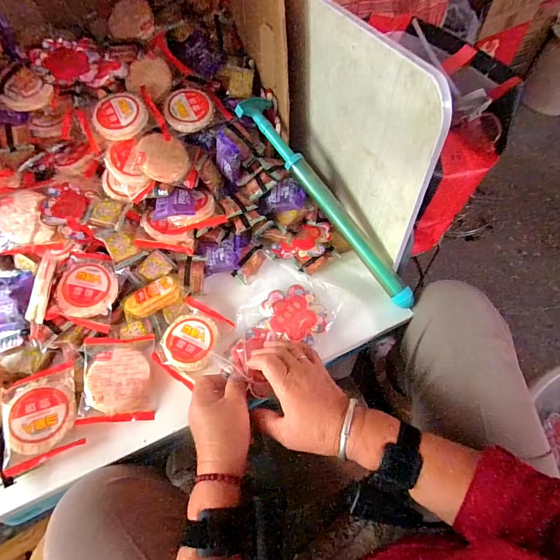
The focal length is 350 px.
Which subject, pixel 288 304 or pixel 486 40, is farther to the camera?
pixel 486 40

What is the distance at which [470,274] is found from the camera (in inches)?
43.32

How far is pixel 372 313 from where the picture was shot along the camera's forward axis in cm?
52.6

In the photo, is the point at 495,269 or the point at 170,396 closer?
the point at 170,396

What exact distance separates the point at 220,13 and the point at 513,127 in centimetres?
154.9

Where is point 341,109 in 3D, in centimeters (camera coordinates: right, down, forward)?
(8.2, -23.0, 47.4)

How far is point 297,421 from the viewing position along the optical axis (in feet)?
1.253

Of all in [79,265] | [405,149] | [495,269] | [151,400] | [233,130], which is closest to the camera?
[405,149]

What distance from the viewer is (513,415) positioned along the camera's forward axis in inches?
16.68

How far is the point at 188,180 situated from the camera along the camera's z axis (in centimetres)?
53.5

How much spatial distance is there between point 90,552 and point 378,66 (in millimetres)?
586

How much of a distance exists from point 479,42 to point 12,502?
5.073 feet

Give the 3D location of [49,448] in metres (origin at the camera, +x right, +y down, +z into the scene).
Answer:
(-0.278, 0.204, 0.425)

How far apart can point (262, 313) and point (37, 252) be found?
0.347 m

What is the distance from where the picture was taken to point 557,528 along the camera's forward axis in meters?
0.276

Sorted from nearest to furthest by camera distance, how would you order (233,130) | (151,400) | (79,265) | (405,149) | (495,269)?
(405,149)
(151,400)
(79,265)
(233,130)
(495,269)

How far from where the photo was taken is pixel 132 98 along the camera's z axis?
532 millimetres

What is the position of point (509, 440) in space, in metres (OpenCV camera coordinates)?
(0.268, 0.188, 0.413)

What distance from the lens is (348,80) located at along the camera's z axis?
0.435 metres

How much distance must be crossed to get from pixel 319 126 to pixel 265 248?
210 millimetres

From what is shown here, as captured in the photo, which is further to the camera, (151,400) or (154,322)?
(154,322)

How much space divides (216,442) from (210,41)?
0.625m

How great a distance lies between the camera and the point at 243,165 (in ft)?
1.903
